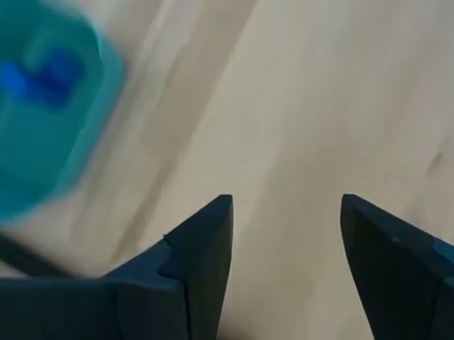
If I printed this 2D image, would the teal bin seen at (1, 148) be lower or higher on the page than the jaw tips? higher
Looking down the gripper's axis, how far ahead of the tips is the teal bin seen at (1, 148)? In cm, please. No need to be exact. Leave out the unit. 26
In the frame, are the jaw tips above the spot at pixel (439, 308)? yes
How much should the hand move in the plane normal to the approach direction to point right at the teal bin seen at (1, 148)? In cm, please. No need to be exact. 29 to the left, then 7 down
